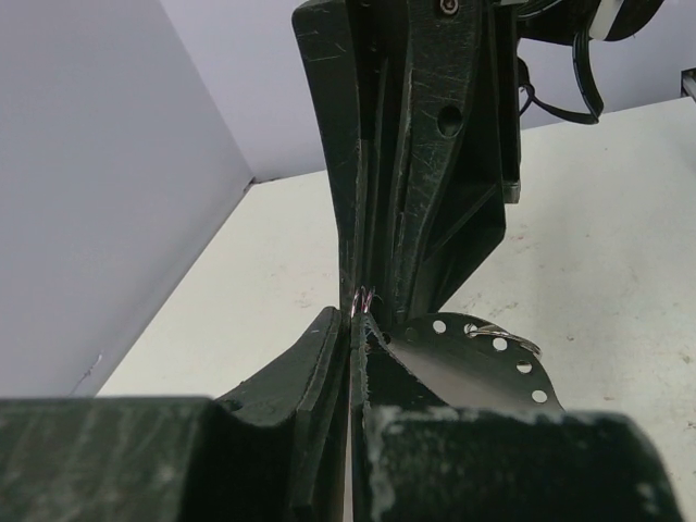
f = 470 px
> The point at x=654, y=230 closer than 92 centimetres to the lens?
yes
> What's the camera's distance to the point at x=393, y=82? Roughly is fine. Tell me briefly.
Close to 16 centimetres.
> How far away from the viewer does the point at x=375, y=266 sit? Roughly is fine. Tell me briefly.
About 16 centimetres from the camera.
> Looking at this photo, what's the depth of the point at x=252, y=25? Roughly is fine. Tell me briefly.
Its depth is about 76 centimetres.
